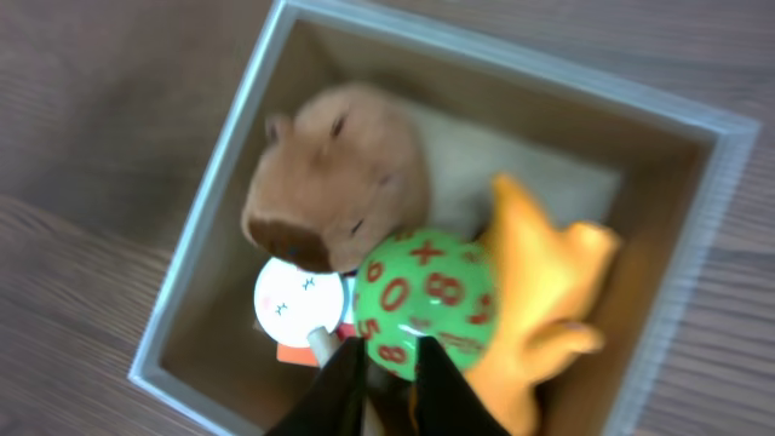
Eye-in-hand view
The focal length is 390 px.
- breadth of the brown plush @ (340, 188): 9.0 cm
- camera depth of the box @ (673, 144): 15.7 cm
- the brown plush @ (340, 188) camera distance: 15.7 cm
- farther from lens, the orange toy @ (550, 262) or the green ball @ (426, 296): the orange toy
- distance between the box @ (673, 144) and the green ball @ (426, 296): 11.7 cm
